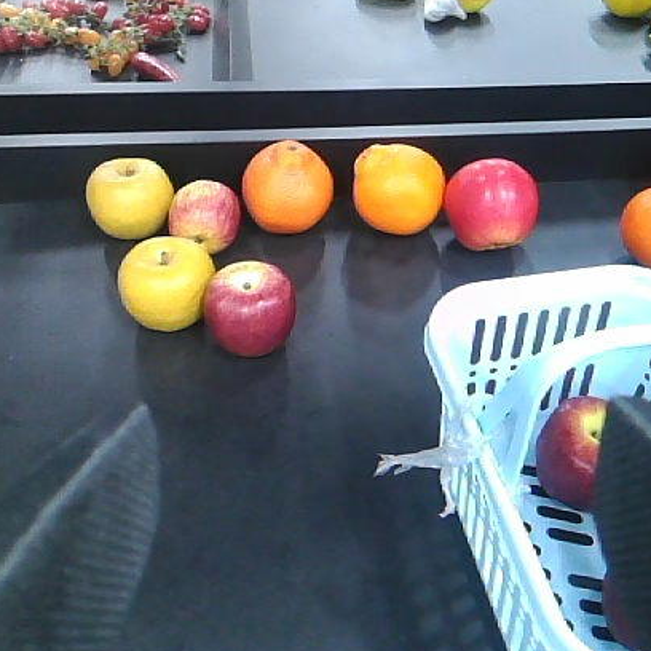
What's the grasp width for the yellow apple? (in inches) A rough figure will do. Answer: 3 inches
What is the direct line distance between the yellow apple and the counter? (in inches) A rough figure will do. Answer: 6 inches
What's the depth of the counter in this frame? (in inches) A rough figure will do. Answer: 24 inches
